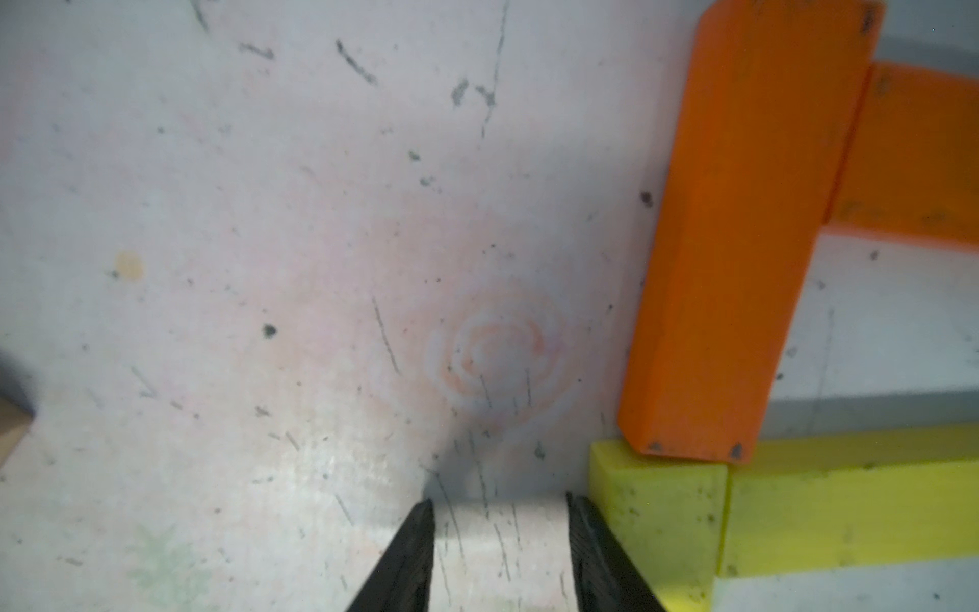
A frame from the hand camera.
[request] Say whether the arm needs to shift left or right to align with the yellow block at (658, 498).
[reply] Right.
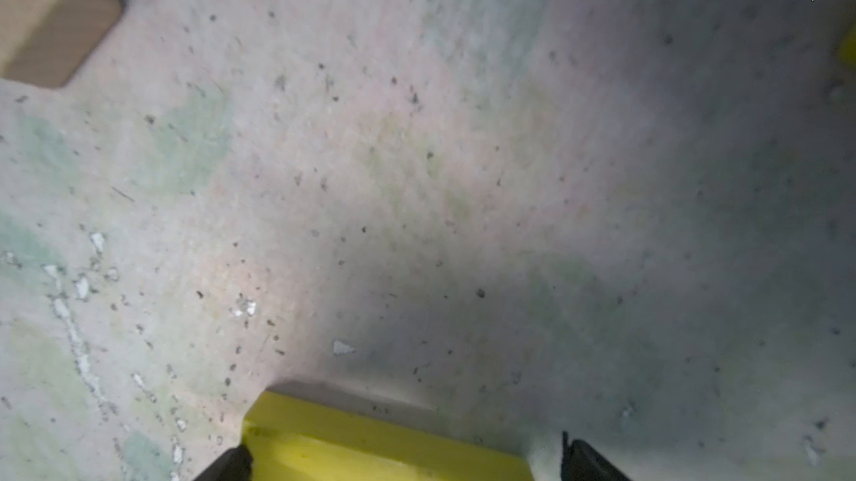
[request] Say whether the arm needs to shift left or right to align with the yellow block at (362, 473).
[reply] Left.
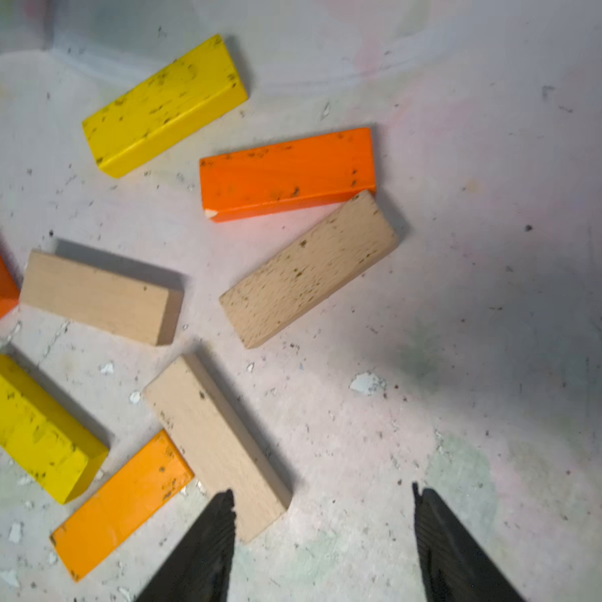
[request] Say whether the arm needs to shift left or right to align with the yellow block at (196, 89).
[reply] Left.
